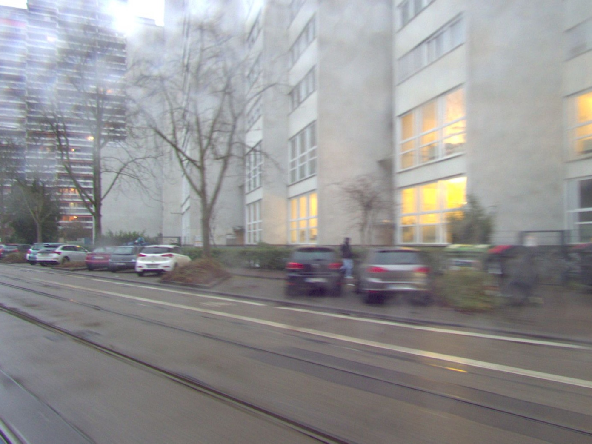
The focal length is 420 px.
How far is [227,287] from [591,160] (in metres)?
16.0

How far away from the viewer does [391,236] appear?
2366 cm

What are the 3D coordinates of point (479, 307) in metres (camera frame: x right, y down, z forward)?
(4.00, 1.82, 8.94)

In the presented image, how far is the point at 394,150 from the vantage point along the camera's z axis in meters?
23.8

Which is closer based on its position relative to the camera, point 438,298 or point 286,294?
point 438,298

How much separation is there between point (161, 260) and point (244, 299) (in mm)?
8956

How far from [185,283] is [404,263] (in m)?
8.51

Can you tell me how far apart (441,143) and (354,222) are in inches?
255

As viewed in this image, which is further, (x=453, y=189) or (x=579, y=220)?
(x=453, y=189)

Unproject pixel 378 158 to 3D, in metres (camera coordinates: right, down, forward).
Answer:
(4.62, -3.43, 23.61)

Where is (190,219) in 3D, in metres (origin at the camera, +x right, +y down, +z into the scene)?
(-7.90, -0.19, 33.00)

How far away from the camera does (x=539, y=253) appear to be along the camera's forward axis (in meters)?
9.27

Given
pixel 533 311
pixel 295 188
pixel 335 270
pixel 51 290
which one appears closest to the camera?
pixel 533 311

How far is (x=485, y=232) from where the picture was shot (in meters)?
14.7

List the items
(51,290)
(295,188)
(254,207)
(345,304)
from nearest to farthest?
(345,304) < (51,290) < (295,188) < (254,207)

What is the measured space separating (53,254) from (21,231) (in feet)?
99.8

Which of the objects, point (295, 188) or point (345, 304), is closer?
point (345, 304)

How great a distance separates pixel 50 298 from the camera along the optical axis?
12.7 m

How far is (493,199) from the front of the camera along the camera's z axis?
1707cm

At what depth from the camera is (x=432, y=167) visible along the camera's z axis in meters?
19.1

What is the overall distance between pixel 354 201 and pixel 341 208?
0.87m

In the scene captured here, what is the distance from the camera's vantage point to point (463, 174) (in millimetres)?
17266

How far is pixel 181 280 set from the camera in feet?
52.6
